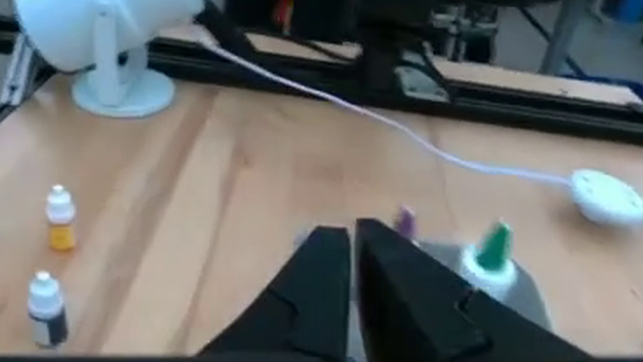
> For pixel <497, 18> and pixel <69, 219>, how much farther from the camera is the first in mm?
1683 mm.
> Please estimate how far pixel <568, 191> lies from pixel <497, 18>. Measure in mm.
1675 mm.
> What's the as-the-crow-flies distance from pixel <69, 48> to pixel <521, 55> in mm?
2512 mm.
> Could you work out the distance between pixel <289, 91> and pixel <69, 219> in mm?
323 mm.
> Estimate the distance between the camera and pixel <568, 191>. Measure in mm.
557 mm.
> Which is further into the scene, pixel <196, 114> or pixel <521, 55>?
Pixel <521, 55>.
